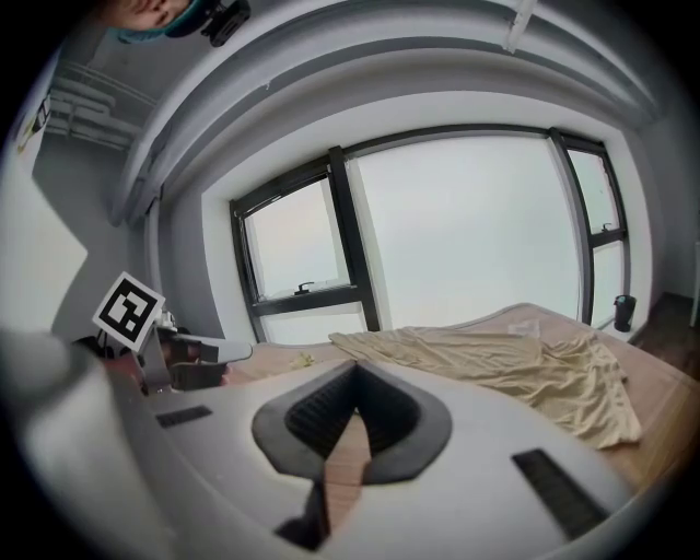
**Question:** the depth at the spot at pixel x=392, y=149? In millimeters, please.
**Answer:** Roughly 883 millimeters.

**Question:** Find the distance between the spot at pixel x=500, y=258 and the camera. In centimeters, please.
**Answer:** Roughly 80.3 centimeters.

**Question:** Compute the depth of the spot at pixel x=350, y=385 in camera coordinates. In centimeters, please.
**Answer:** Roughly 9.4 centimeters.

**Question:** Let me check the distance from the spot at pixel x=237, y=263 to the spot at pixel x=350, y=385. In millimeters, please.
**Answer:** Roughly 1362 millimeters.

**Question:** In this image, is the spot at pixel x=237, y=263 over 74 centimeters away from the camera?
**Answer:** Yes.

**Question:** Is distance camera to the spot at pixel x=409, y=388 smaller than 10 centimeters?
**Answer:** Yes.

